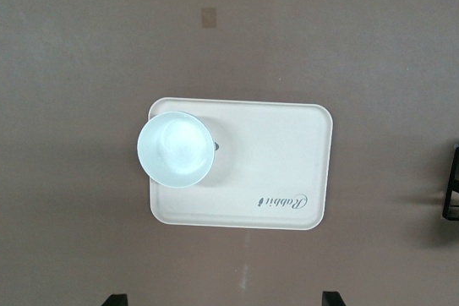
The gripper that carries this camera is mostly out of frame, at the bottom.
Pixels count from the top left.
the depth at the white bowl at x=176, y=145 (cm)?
Approximately 54.5 cm.
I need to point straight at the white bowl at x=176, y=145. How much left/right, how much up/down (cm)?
Needs 10.9 cm left and 7.7 cm up to point at the white bowl at x=176, y=145.
